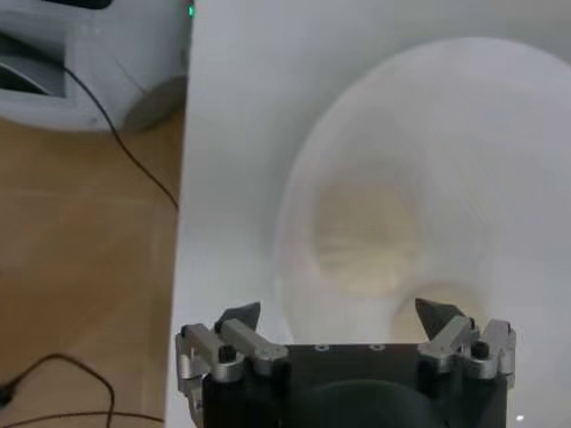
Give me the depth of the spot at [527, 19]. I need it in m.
0.293 m
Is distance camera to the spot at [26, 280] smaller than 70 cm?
no
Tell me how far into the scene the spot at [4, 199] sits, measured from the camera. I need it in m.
1.011 m
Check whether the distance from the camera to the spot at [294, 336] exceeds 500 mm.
no
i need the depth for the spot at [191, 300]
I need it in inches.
11.7 in
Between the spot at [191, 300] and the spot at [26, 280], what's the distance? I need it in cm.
93.8 cm
